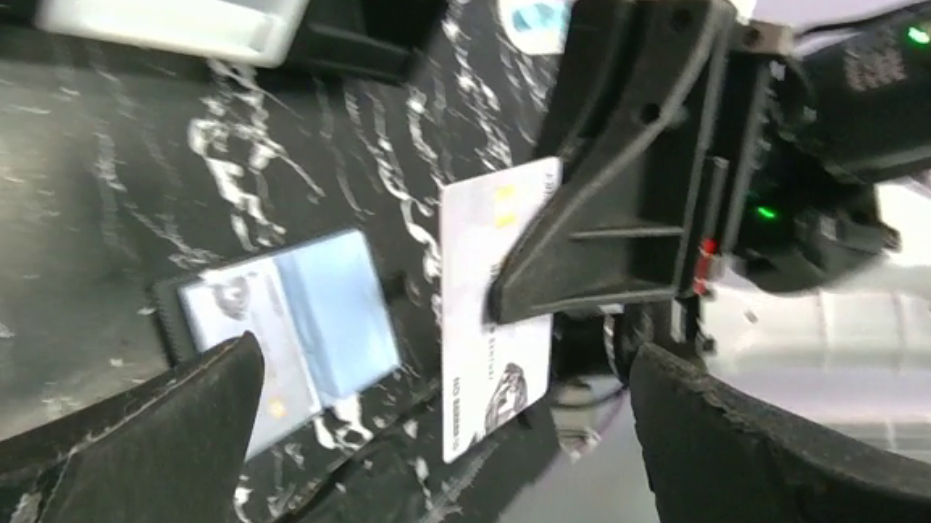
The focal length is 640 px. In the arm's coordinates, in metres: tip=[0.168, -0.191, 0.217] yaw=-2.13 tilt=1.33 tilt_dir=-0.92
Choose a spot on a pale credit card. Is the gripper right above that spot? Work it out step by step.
Pale credit card: pixel (496, 365)
Where the gripper would land: (50, 384)
Offset right in the picture ≈ 0.047 m
Offset up in the picture ≈ 0.001 m
Picture right, in the arm's axes = (cos(yaw), sin(yaw)) = (cos(-2.13), sin(-2.13)) = (-0.531, -0.848)
Picture up, in the arm's axes = (-sin(yaw), cos(yaw)) = (0.848, -0.531)
Move = offset right × picture right + offset up × picture up = 0.047 × (-0.531, -0.848) + 0.001 × (0.848, -0.531) = (-0.024, -0.040) m
Goal = tip + move = (0.168, -0.191) + (-0.024, -0.040) = (0.144, -0.231) m
Distance to move = √((-0.024)² + (-0.040)²) = 0.047 m
Lined up (within 0.02 m)? 0.047 ≥ 0.02, so no
